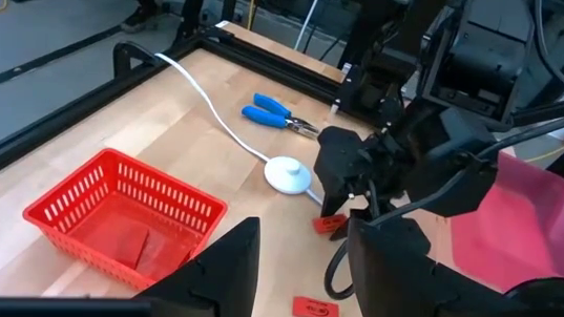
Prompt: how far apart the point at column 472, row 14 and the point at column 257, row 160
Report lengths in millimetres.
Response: The real-world distance between the point at column 472, row 14 and the point at column 257, row 160 is approximately 322 millimetres.

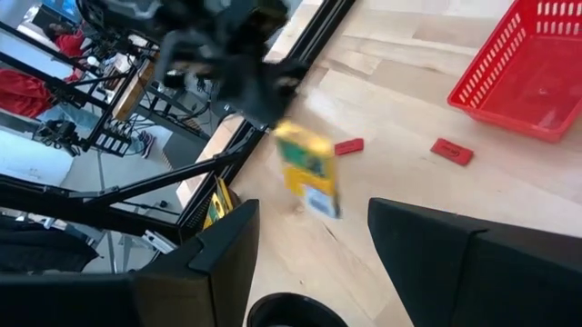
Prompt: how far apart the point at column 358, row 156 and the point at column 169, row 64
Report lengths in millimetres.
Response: The real-world distance between the point at column 358, row 156 and the point at column 169, row 64 is approximately 304 millimetres.

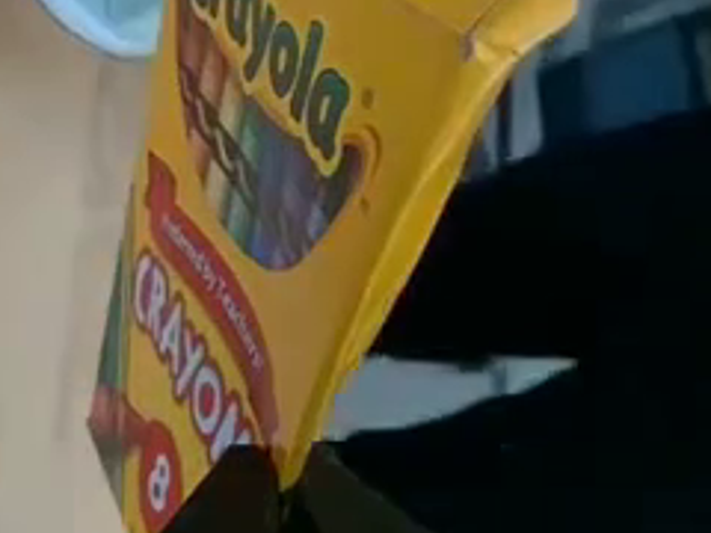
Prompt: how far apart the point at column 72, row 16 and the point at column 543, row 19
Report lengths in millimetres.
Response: The real-world distance between the point at column 72, row 16 and the point at column 543, row 19 is approximately 295 millimetres.

